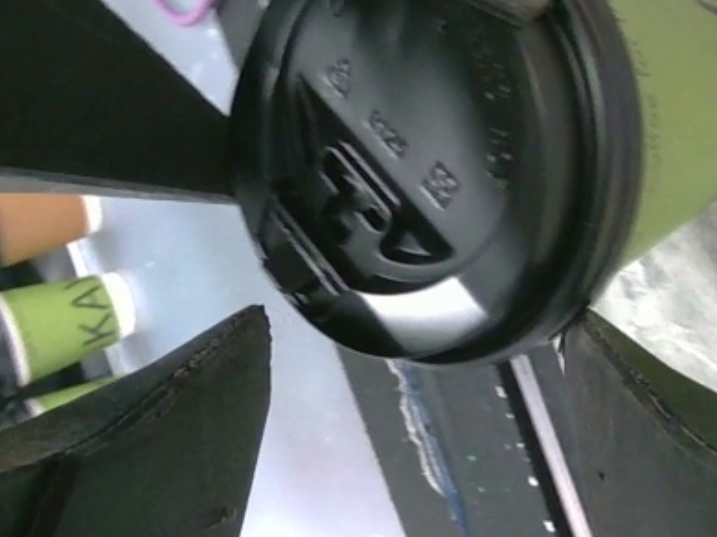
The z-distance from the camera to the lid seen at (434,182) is 123 mm.
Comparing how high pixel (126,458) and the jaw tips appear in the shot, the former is lower.
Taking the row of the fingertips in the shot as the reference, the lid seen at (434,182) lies above it.
